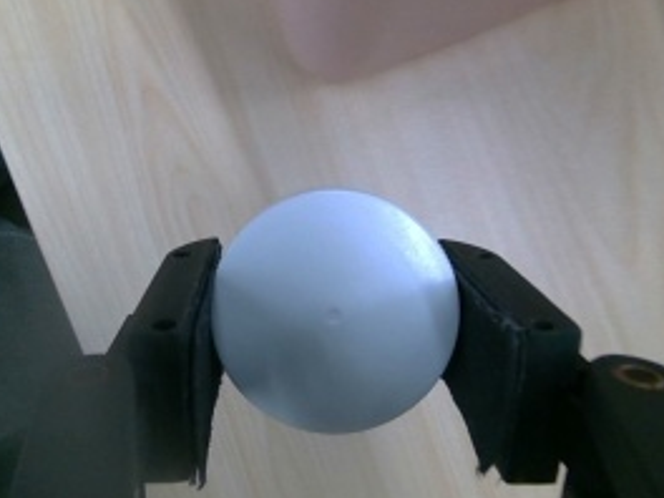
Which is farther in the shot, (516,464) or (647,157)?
(647,157)

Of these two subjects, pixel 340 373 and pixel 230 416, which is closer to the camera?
pixel 340 373

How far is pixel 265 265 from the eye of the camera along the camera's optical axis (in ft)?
0.273

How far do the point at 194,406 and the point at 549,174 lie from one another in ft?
0.686

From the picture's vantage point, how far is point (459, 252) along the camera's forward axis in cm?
9.8

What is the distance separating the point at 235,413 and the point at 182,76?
6.03 inches

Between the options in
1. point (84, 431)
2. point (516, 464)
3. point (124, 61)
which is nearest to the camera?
point (84, 431)

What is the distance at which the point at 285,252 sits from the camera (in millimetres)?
83

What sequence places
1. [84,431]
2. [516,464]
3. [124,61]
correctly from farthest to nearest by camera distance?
[124,61] > [516,464] > [84,431]

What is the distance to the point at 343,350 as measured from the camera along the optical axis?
0.081 metres

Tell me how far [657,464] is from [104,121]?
0.764ft

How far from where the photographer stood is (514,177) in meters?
0.242

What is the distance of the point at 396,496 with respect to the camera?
0.256m

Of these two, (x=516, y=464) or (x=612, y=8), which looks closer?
(x=516, y=464)

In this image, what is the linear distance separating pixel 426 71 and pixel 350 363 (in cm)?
18.4

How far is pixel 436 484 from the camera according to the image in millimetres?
256

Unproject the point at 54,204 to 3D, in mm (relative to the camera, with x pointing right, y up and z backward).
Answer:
(-125, 20, -235)

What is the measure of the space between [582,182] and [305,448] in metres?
0.169

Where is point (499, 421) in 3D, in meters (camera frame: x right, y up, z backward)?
(0.023, -0.024, -0.077)

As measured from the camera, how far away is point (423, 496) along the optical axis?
0.257 m

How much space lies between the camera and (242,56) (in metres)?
0.232

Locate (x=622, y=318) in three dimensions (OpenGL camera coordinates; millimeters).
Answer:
(126, -30, -251)

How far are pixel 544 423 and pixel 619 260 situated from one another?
19.8cm
